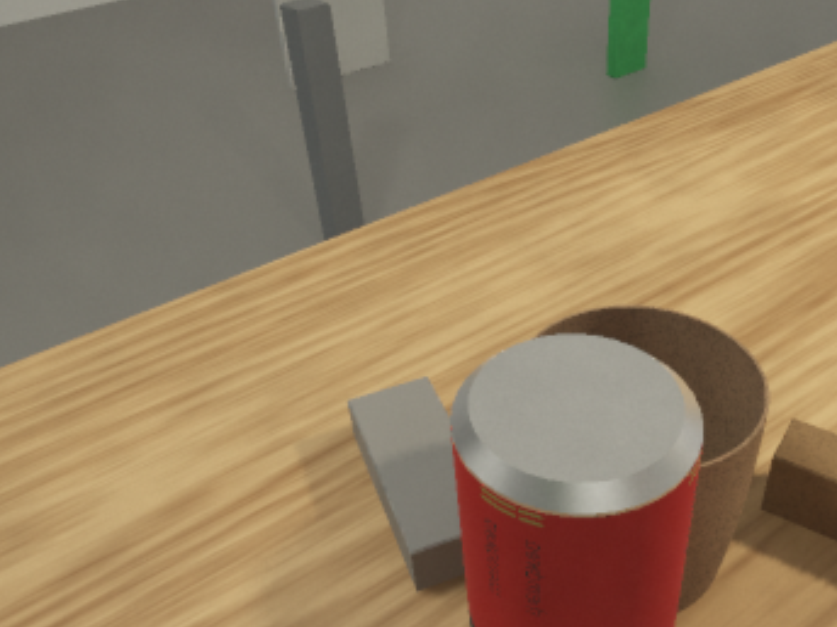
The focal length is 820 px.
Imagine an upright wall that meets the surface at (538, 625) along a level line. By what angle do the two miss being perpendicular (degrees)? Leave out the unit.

90

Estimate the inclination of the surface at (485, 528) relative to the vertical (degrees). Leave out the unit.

0

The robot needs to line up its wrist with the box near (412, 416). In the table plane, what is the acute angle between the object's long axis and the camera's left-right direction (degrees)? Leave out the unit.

71

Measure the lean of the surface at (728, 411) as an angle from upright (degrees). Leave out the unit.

2

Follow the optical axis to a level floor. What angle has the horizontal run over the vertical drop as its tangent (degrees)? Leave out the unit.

53

